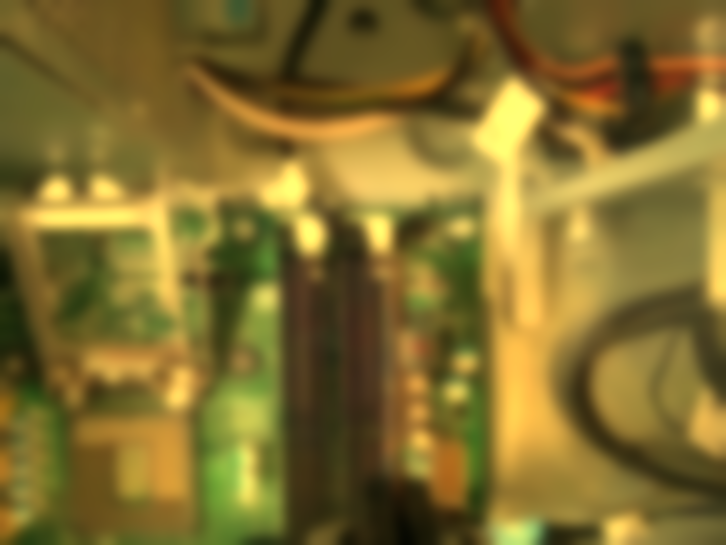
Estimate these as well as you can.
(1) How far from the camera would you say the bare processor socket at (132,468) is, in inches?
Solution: 7.6 inches.
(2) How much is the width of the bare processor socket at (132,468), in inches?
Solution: 1.6 inches.
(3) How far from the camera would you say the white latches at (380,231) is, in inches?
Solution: 6.9 inches.
